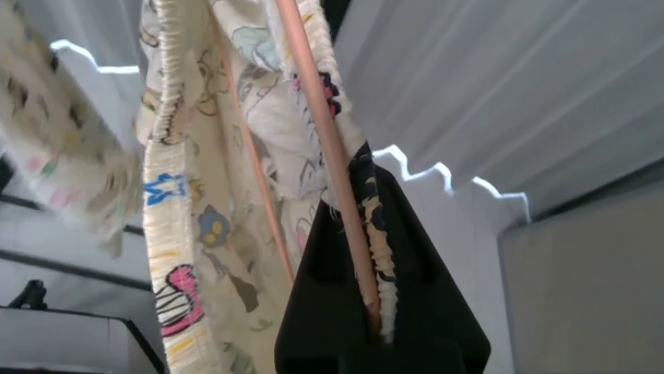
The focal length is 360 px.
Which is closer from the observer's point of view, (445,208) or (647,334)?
(647,334)

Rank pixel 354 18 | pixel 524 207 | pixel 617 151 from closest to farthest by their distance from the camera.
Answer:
pixel 354 18 → pixel 617 151 → pixel 524 207

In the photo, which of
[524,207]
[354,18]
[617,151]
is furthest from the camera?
[524,207]

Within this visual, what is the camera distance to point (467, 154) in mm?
1375

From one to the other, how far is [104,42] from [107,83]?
0.142 metres

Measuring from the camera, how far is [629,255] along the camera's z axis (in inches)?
39.69

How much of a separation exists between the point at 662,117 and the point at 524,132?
360 millimetres

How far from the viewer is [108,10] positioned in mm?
1007

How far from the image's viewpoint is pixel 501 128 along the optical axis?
1209 millimetres

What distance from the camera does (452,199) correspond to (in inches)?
58.14

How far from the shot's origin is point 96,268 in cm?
95.5

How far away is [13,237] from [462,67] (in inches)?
52.21

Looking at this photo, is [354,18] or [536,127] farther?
[536,127]

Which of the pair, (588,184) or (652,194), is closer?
(652,194)

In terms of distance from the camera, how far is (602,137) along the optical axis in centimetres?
118.1

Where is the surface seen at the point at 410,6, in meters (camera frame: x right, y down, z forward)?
(0.191, -0.442, 0.852)

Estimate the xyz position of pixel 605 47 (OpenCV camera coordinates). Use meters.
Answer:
(0.700, -0.356, 0.889)

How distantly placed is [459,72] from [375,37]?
0.277 meters

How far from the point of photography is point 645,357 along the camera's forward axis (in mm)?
908

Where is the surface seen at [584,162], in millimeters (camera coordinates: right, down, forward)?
(916, -89, 1266)

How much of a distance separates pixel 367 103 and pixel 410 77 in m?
0.184

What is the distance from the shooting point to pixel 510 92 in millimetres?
1069

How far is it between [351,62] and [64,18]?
905 mm
